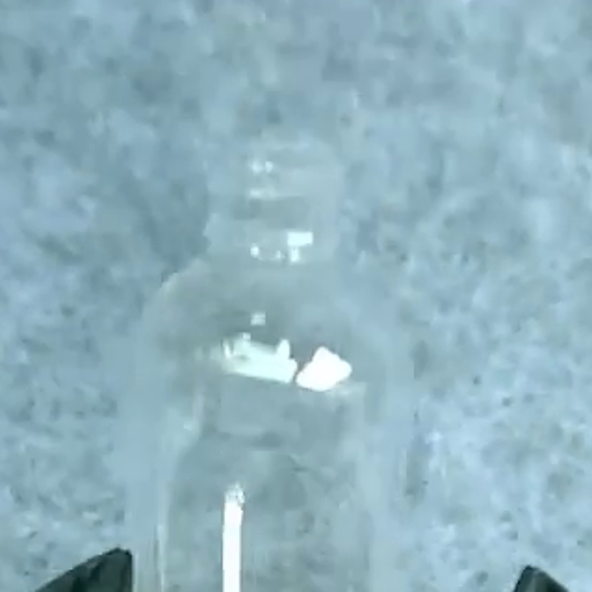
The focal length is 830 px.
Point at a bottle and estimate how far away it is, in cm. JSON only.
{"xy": [271, 407], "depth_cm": 14.3}
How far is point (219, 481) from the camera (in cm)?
14.7
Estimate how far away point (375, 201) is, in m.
0.131
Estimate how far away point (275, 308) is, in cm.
13.7
